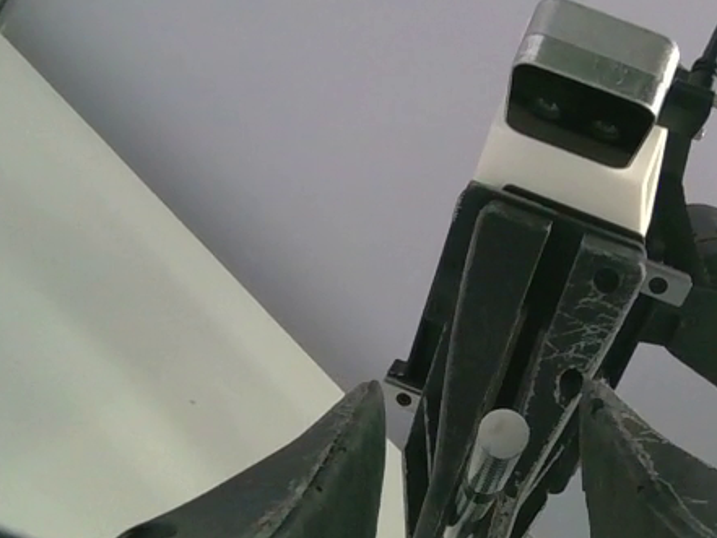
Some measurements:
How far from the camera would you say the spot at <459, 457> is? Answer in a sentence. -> From the lens, the spot at <459, 457> is about 0.195m away.
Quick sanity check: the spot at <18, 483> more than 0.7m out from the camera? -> No
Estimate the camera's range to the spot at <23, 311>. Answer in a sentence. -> The depth of the spot at <23, 311> is 0.548m.
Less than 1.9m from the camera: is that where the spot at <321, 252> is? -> Yes
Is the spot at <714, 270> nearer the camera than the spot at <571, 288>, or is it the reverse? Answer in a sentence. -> Of the spot at <714, 270> and the spot at <571, 288>, the shallower in depth is the spot at <571, 288>.
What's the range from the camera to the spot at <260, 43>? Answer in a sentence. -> In camera coordinates, the spot at <260, 43> has a depth of 0.737m.
